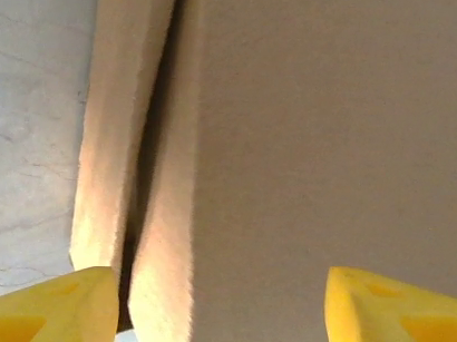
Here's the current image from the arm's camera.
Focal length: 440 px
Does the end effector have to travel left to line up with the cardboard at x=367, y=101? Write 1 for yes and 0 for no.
0
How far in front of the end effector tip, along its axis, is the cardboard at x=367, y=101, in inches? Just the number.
2
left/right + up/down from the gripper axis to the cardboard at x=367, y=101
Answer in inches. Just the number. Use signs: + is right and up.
[2, 1]
